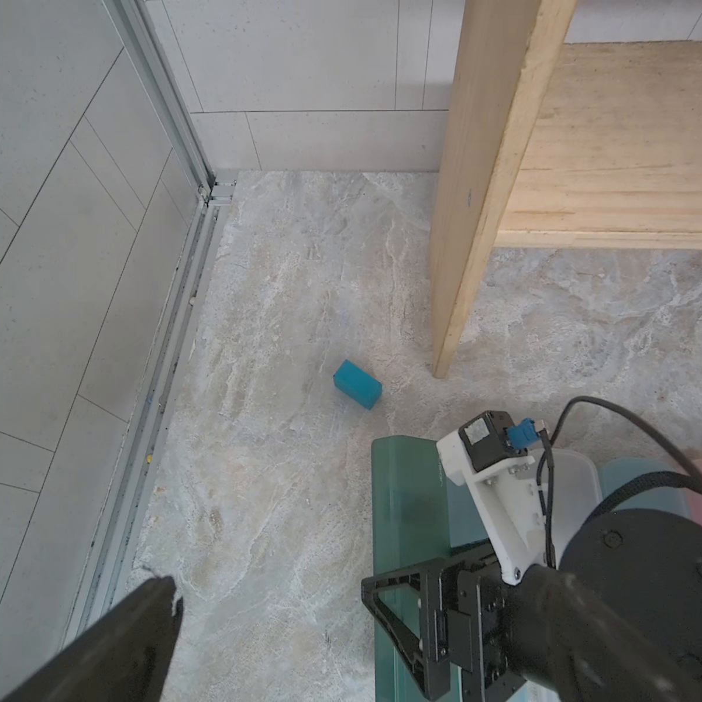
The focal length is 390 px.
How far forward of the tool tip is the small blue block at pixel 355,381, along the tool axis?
31.1 centimetres
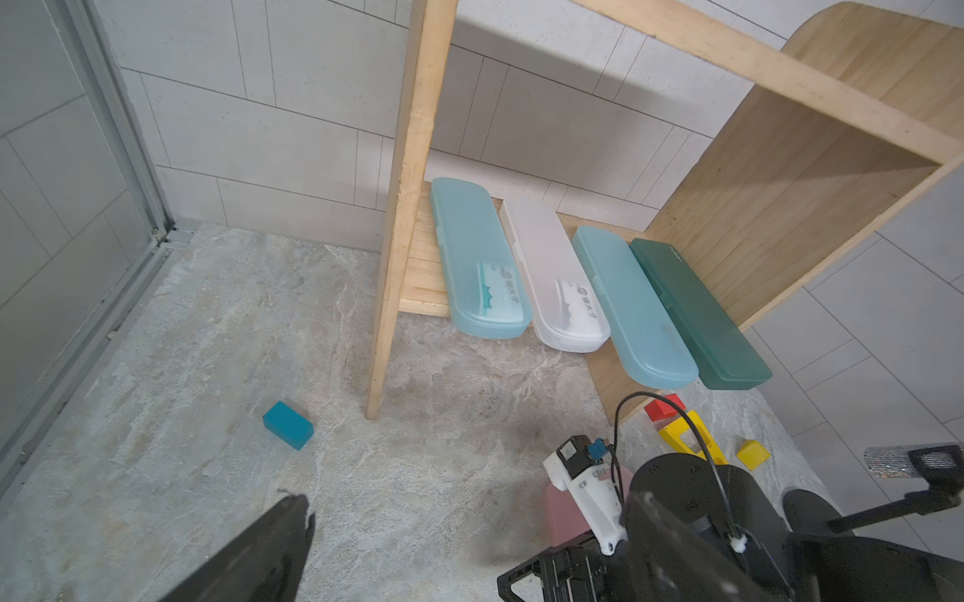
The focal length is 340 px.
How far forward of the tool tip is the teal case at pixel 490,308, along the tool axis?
19.1 centimetres
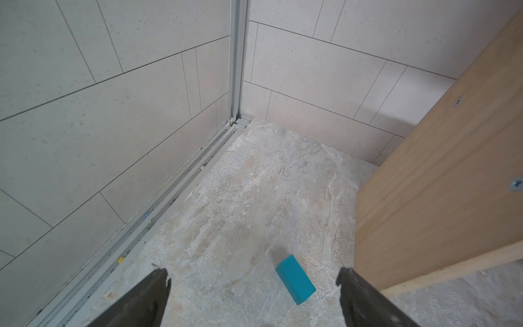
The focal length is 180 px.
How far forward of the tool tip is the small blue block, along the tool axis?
8.2 centimetres
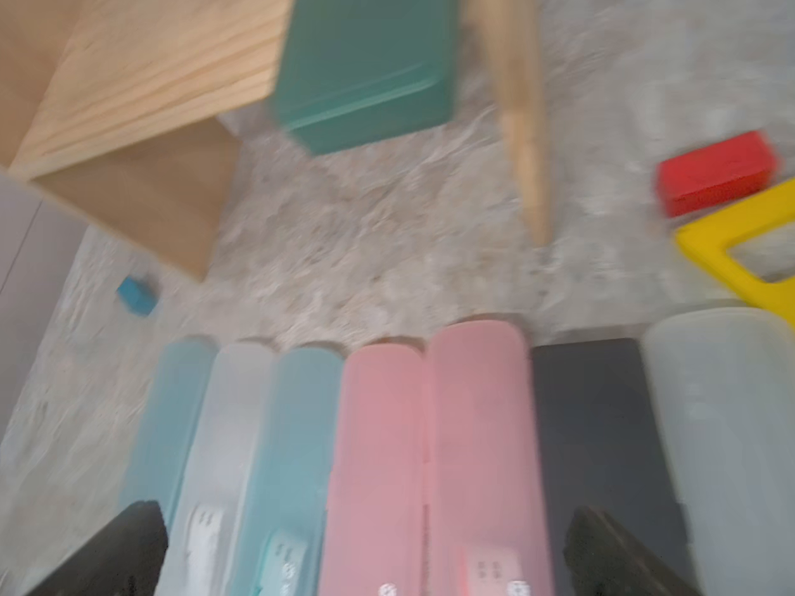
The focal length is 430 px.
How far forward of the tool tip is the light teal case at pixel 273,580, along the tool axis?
13.8 centimetres
